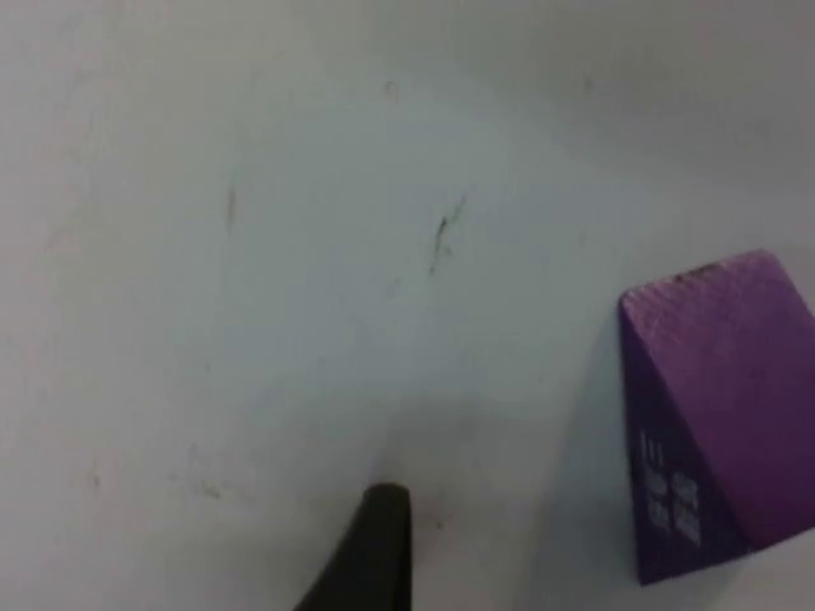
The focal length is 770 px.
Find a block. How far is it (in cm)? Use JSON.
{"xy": [713, 420], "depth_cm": 12.1}
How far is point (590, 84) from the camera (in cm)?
10.7
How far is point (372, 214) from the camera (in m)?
0.10
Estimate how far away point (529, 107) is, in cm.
10.5
